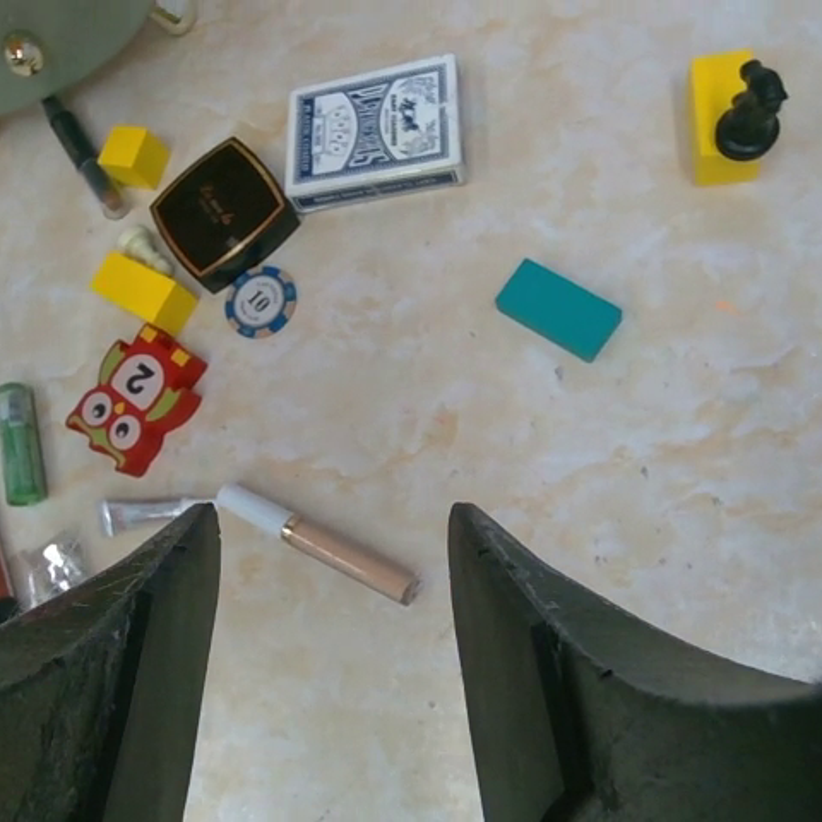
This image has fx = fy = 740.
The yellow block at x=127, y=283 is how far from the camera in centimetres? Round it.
39 cm.

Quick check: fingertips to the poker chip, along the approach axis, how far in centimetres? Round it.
22 cm.

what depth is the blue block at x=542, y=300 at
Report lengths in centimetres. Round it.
33 cm.

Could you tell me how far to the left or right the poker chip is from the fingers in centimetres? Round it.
Left 4 cm.

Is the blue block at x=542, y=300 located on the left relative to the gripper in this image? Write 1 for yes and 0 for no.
0

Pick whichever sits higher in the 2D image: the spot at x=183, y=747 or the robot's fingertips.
The robot's fingertips.

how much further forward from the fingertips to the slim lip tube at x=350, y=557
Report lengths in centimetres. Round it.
9 cm.

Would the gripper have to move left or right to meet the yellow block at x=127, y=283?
Left.

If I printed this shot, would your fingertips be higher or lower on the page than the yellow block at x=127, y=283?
Lower.

